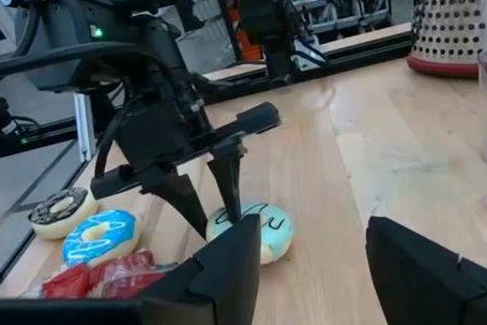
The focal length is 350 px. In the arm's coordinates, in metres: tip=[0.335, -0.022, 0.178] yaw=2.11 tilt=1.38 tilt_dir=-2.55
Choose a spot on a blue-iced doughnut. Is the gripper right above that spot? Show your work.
Blue-iced doughnut: pixel (275, 223)
Where the gripper would land: below the picture
Error right in the picture ~ -0.048 m
Error up in the picture ~ 0.163 m
Picture right, in the arm's axes = (cos(yaw), sin(yaw)) = (cos(2.11), sin(2.11)) = (-0.513, 0.858)
Picture up, in the arm's axes = (-sin(yaw), cos(yaw)) = (-0.858, -0.513)
Move = error right * picture right + error up * picture up = -0.048 * (-0.513, 0.858) + 0.163 * (-0.858, -0.513) = (-0.115, -0.125) m
Goal = tip + move = (0.335, -0.022) + (-0.115, -0.125) = (0.220, -0.147) m
Length of the move = sqrt((-0.115)**2 + (-0.125)**2) = 0.170 m
Lined up (within 0.02 m)? 0.170 >= 0.02, so no
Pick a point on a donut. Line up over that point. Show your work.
Donut: pixel (102, 240)
Where the gripper would land: below the picture
Error right in the picture ~ -0.240 m
Error up in the picture ~ 0.187 m
Picture right, in the arm's axes = (cos(yaw), sin(yaw)) = (cos(2.11), sin(2.11)) = (-0.513, 0.858)
Picture up, in the arm's axes = (-sin(yaw), cos(yaw)) = (-0.858, -0.513)
Move = error right * picture right + error up * picture up = -0.240 * (-0.513, 0.858) + 0.187 * (-0.858, -0.513) = (-0.037, -0.302) m
Goal = tip + move = (0.335, -0.022) + (-0.037, -0.302) = (0.298, -0.324) m
Length of the move = sqrt((-0.037)**2 + (-0.302)**2) = 0.304 m
Lined up before moving (within 0.02 m)? 0.304 >= 0.02, so no
